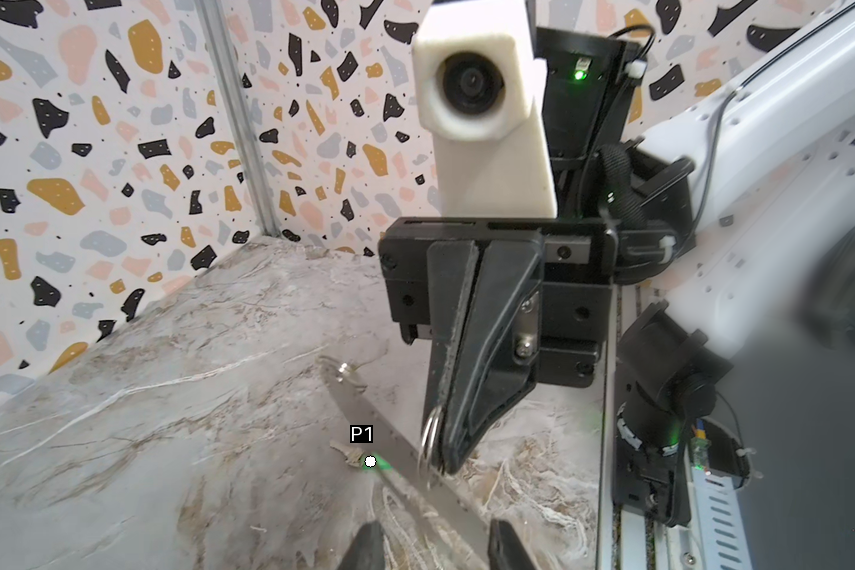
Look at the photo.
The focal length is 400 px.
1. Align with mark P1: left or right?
left
